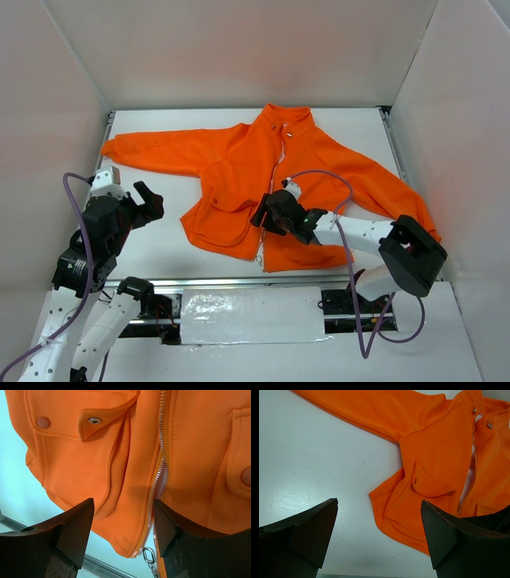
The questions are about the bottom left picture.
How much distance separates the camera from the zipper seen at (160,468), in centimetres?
16 cm

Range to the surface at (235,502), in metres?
0.13 m

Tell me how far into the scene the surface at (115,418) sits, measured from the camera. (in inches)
7 in

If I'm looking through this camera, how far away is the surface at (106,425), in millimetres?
181 mm

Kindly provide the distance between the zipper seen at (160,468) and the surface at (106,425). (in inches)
3 in

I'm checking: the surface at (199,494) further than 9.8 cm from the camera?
Yes

